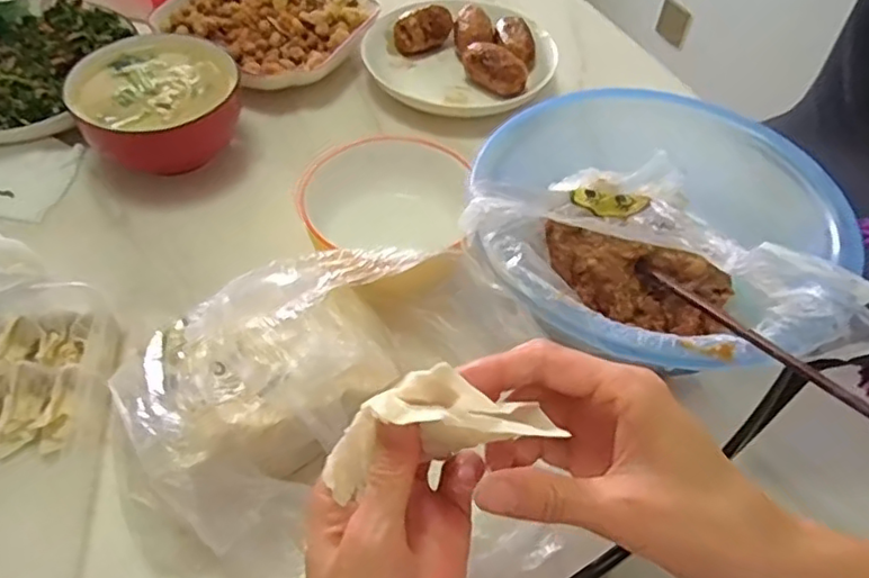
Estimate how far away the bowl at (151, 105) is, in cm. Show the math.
Edges: (63, 100), (240, 100)
True size ≈ 14.3 cm
Size in the image = 240 - 63 = 177 px
Focal length ≈ 670 px
Depth = focal length · true size / size in the image = 670 · 14.3 / 177 = 54.1 cm
